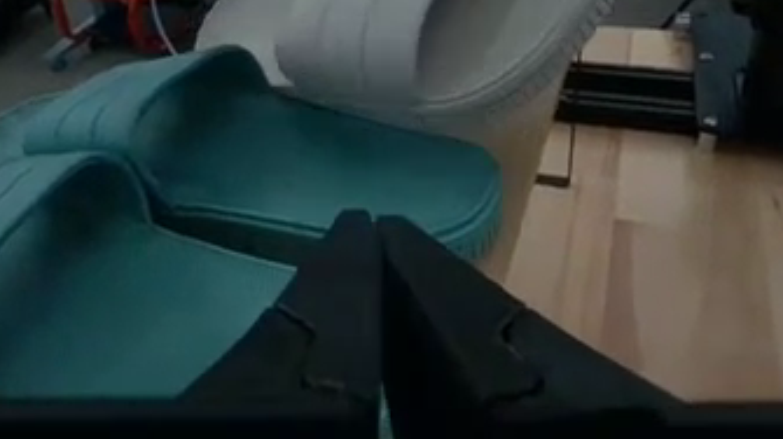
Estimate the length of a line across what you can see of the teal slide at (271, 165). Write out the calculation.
Real span ≈ 19.9 cm
Opposite edges: (79, 86), (483, 253)
Span in the image = √((483 - 79)² + (253 - 86)²) = 437 px
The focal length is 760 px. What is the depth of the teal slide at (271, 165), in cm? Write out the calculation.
Depth = focal length × real span / span in the image = 760 × 19.9 / 437 = 34.6 cm
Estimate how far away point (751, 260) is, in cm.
48.8
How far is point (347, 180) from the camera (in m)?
0.326
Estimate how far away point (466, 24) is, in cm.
35.5
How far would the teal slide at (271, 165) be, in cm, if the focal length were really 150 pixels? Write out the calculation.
Depth = focal length × real span / span in the image = 150 × 19.9 / 437 = 6.8 cm
